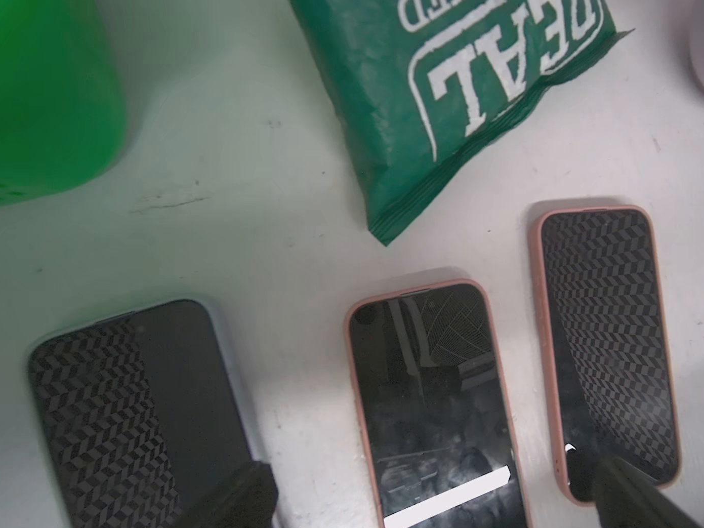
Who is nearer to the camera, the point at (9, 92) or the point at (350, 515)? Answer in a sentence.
Pretty sure it's the point at (9, 92).
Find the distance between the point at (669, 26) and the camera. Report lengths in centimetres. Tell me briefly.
Looks like 19.7 cm.
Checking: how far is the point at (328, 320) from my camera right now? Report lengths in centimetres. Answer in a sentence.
Its depth is about 17.3 cm.
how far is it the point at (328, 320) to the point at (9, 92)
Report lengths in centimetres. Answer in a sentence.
They're about 12.4 cm apart.
